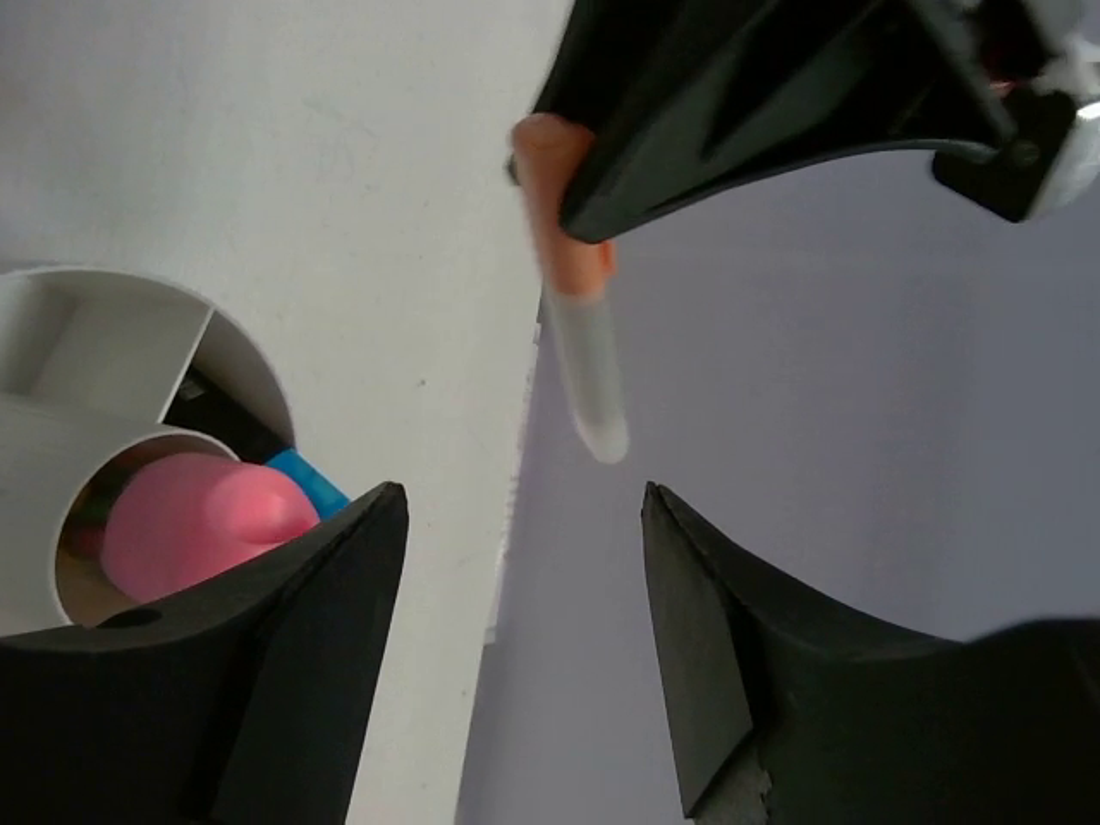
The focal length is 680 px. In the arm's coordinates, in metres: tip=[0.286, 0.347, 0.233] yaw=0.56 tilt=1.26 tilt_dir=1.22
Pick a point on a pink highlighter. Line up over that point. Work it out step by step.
Pink highlighter: at (196, 514)
Spot straight below the gripper: (188, 442)
Offset right in the picture ≈ -0.022 m
Offset up in the picture ≈ -0.009 m
Picture right, in the arm's axes = (cos(yaw), sin(yaw)) = (cos(0.56), sin(0.56)) = (0.847, 0.531)
Picture up, in the arm's axes = (-sin(yaw), cos(yaw)) = (-0.531, 0.847)
Move = offset right * picture right + offset up * picture up = -0.022 * (0.847, 0.531) + (-0.009) * (-0.531, 0.847) = (-0.014, -0.019) m
Goal = tip + move = (0.286, 0.347) + (-0.014, -0.019) = (0.272, 0.328) m
Distance to move = sqrt((-0.014)^2 + (-0.019)^2) = 0.024 m
Lined up already (within 0.02 m)? 0.024 >= 0.02, so no
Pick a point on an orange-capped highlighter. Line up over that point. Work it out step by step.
Orange-capped highlighter: at (552, 145)
Spot straight below the gripper: (188, 442)
Offset right in the picture ≈ 0.025 m
Offset up in the picture ≈ 0.075 m
Picture right, in the arm's axes = (cos(yaw), sin(yaw)) = (cos(0.56), sin(0.56)) = (0.847, 0.531)
Picture up, in the arm's axes = (-sin(yaw), cos(yaw)) = (-0.531, 0.847)
Move = offset right * picture right + offset up * picture up = 0.025 * (0.847, 0.531) + 0.075 * (-0.531, 0.847) = (-0.019, 0.077) m
Goal = tip + move = (0.286, 0.347) + (-0.019, 0.077) = (0.267, 0.424) m
Distance to move = sqrt((-0.019)^2 + 0.077^2) = 0.079 m
Lined up already (within 0.02 m)? 0.079 >= 0.02, so no
